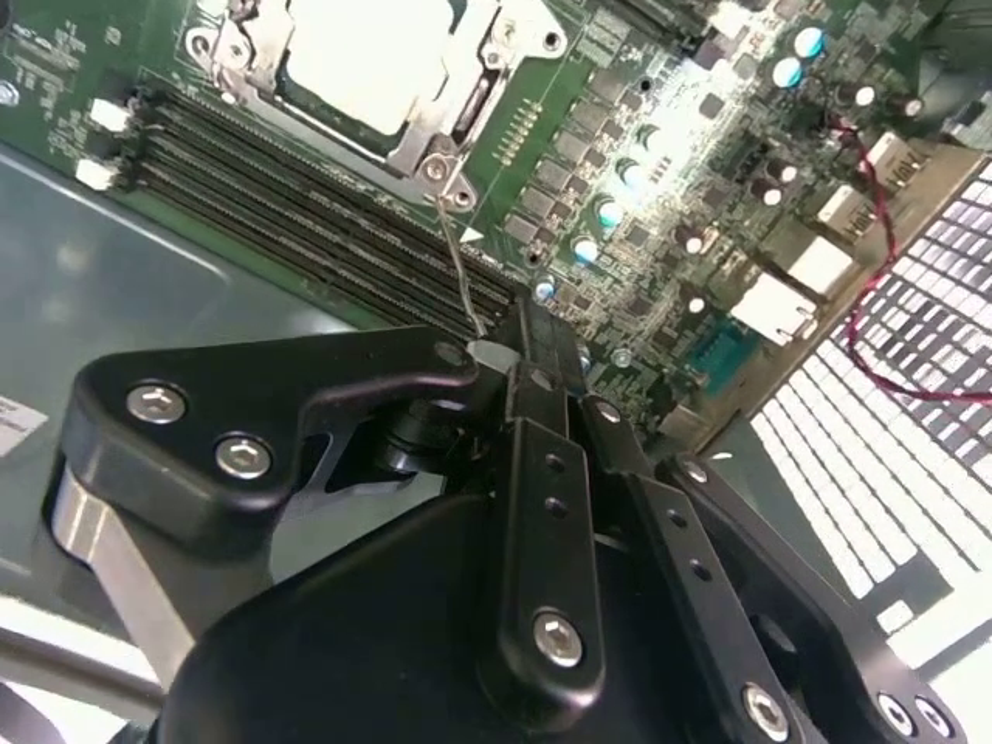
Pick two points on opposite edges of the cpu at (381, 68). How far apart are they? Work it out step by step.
Real size ≈ 4.9 cm
Edges: (285, 68), (444, 68)
Apparent size = 444 - 285 = 159 px
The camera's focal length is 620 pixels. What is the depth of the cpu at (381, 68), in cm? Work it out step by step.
Distance = focal length * real size / apparent size = 620 * 4.9 / 159 = 19.1 cm
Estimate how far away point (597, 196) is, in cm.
21.0
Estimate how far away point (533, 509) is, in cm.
8.0
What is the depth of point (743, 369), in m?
0.221
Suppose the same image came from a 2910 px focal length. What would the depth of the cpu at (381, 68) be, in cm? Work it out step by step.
Distance = focal length * real size / apparent size = 2910 * 4.9 / 159 = 89.7 cm
